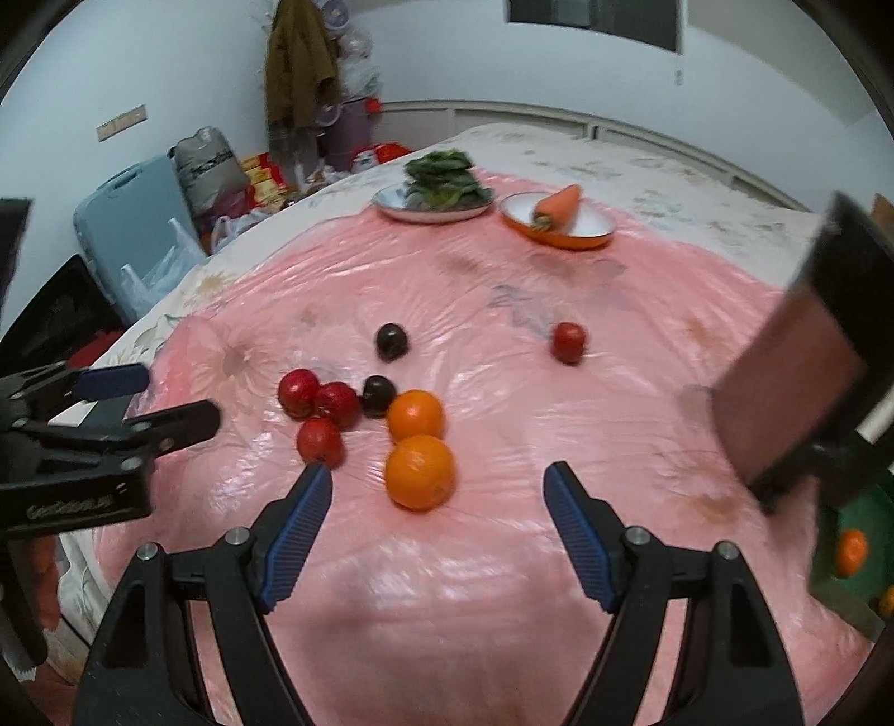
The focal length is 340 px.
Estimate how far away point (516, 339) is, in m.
0.283
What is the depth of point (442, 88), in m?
1.482
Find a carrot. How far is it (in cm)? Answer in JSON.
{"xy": [554, 213], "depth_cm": 39.3}
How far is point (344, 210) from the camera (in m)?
0.512
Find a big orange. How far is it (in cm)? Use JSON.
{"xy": [420, 472], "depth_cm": 18.4}
